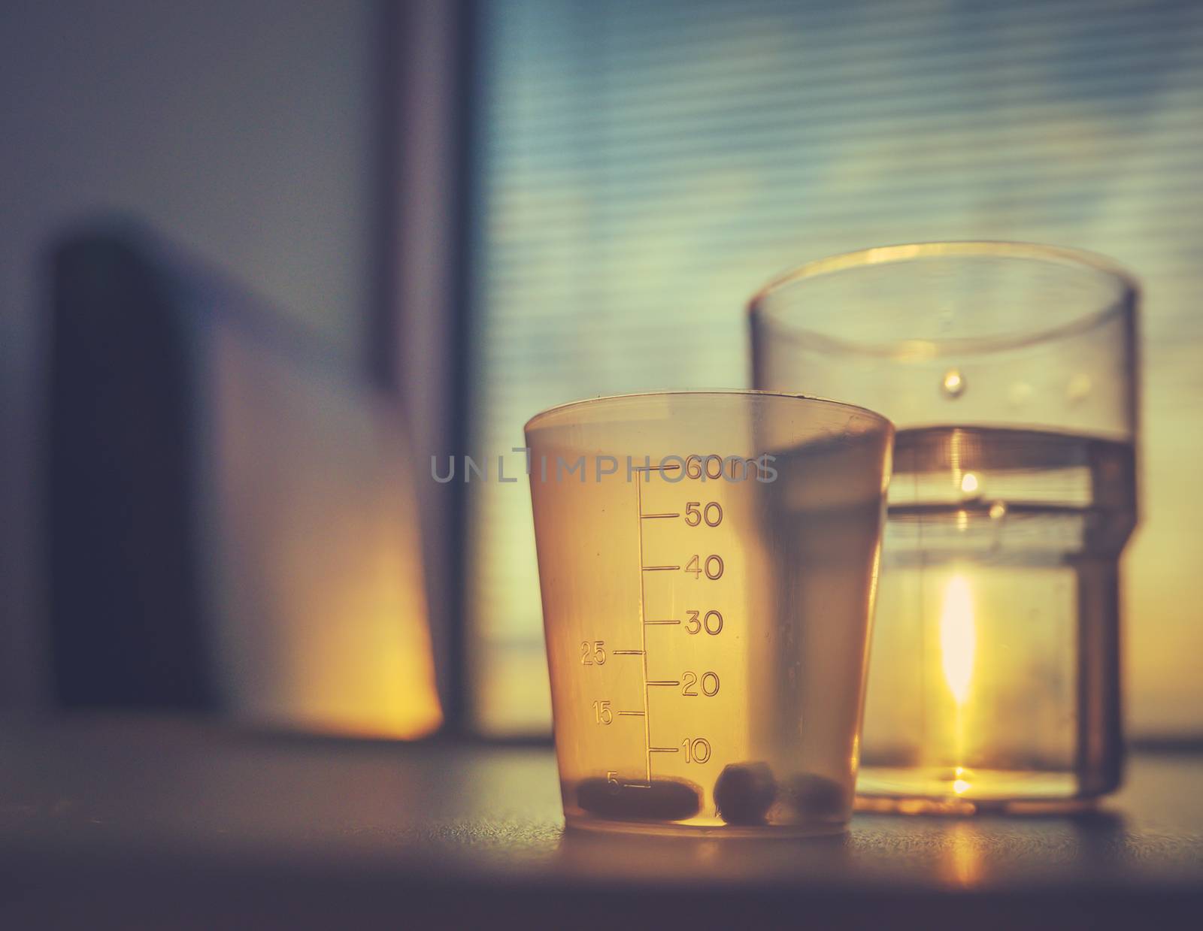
Measured across, the plastic measuring cup comes to 4.5 centimeters.
The bigger of the two, the rim of glass at (946,250) or the clear drinking glass at (982,506), is the clear drinking glass.
In the real scene, the clear drinking glass at (982,506) and the plastic measuring cup at (707,604) are separated by 6.3 centimeters, point to point.
